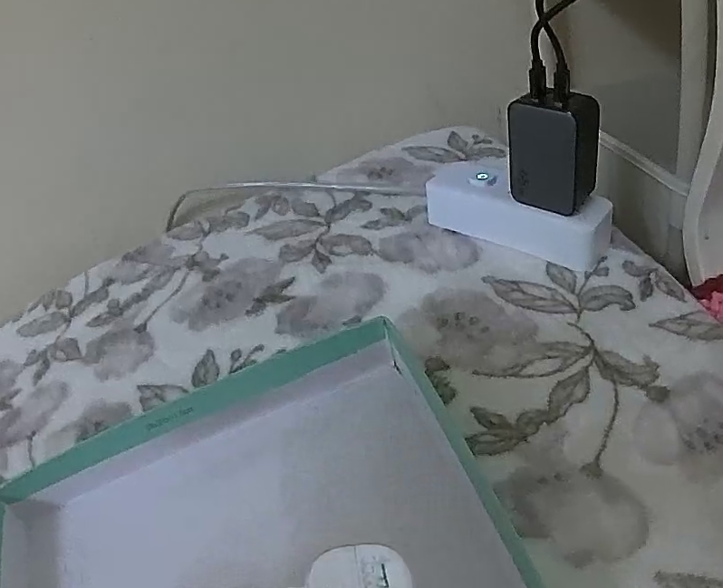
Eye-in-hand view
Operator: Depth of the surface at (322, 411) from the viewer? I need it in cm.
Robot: 26.5 cm
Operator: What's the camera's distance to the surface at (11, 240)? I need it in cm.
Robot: 44.2 cm
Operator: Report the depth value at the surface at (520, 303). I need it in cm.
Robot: 30.5 cm
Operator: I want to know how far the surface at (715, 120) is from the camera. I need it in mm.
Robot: 251 mm
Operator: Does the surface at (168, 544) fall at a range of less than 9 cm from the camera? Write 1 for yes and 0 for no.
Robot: 0
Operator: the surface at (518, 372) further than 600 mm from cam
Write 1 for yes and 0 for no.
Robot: 0
